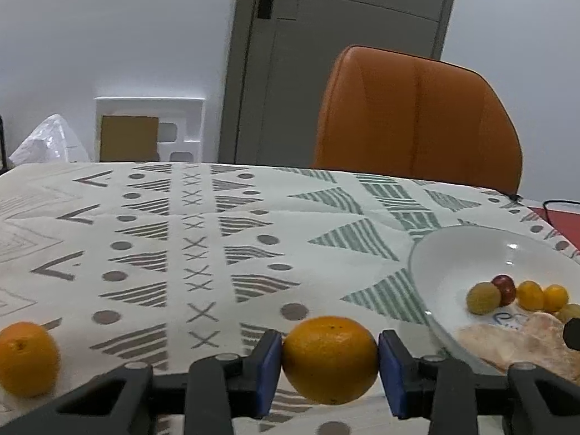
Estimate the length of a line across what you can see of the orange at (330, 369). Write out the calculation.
Real size ≈ 3.1 cm
Endpoints: (330, 316), (330, 404)
Size in pixels = 404 - 316 = 88 px
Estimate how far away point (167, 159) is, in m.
1.569
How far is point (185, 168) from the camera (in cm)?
45.7
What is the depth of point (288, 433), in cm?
19.9
